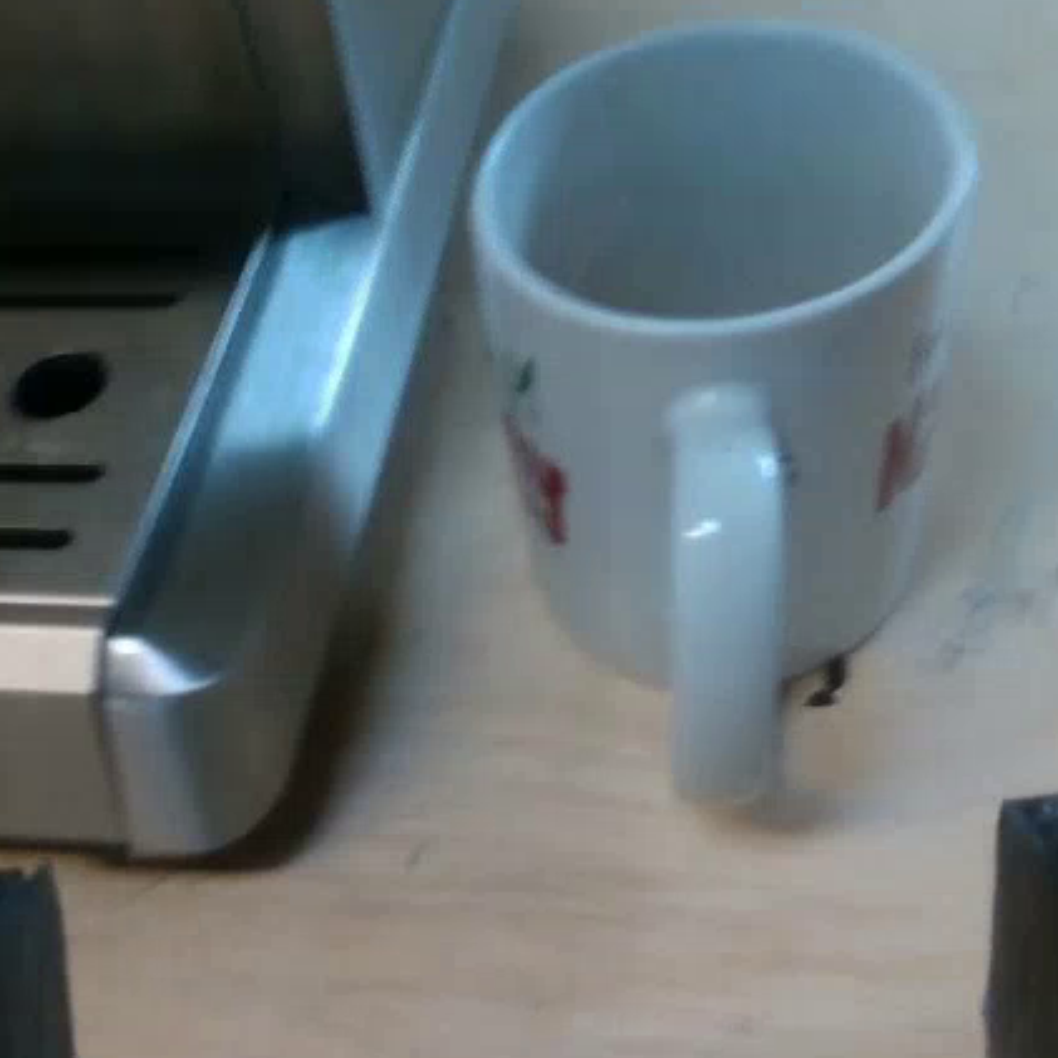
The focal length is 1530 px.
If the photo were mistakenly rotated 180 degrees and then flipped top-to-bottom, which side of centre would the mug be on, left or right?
left
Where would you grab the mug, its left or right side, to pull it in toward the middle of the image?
left
